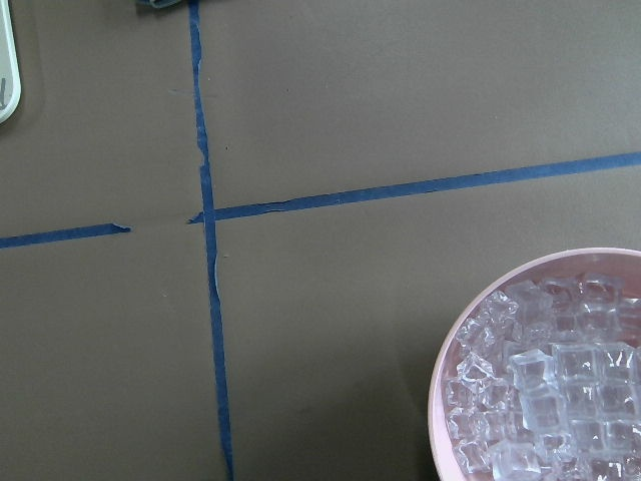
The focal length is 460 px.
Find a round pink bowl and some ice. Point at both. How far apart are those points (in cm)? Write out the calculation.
Round pink bowl: at (622, 263), depth ≈ 28.6 cm
Ice: at (515, 463), depth ≈ 31.0 cm
Difference across the image ≈ 14.7 cm
Depth difference = 31.0 − 28.6 = 2.4 cm
Distance = √(difference across the image² + depth difference²) = √(14.7² + 2.4²) = 14.9 cm
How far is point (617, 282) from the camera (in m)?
0.314
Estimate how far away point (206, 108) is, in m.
0.419
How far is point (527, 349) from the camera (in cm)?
31.6
